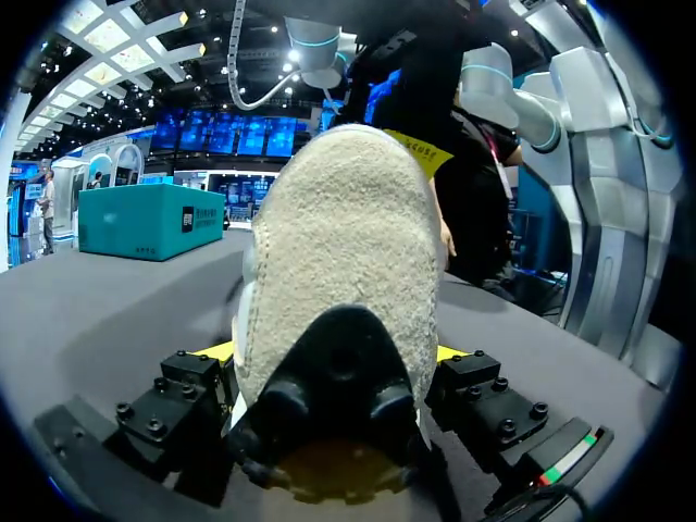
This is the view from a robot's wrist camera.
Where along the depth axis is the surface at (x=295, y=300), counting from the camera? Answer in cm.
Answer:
6.2 cm
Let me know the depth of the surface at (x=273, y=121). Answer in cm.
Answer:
474.7 cm
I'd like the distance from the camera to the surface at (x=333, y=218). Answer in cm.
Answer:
6.7 cm
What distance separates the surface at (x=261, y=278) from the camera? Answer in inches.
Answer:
2.5 in
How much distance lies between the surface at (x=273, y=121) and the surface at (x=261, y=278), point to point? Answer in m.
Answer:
6.035 m
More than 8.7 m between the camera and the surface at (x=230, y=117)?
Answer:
no
